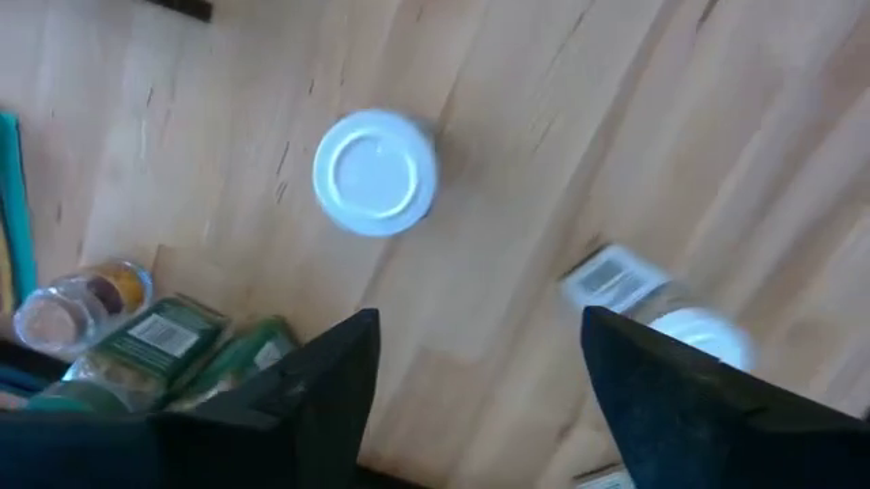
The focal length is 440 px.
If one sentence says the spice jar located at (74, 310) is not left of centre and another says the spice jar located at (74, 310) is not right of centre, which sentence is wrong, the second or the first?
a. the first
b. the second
a.
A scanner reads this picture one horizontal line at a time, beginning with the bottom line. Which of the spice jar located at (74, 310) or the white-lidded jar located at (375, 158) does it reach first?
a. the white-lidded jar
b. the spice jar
b.
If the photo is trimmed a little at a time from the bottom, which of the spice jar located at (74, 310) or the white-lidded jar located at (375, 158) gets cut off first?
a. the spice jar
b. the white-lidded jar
a.
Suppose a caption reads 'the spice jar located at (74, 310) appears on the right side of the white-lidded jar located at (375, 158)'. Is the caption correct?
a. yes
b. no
b.
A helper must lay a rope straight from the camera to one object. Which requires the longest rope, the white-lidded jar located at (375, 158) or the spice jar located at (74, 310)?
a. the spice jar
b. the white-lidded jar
a.
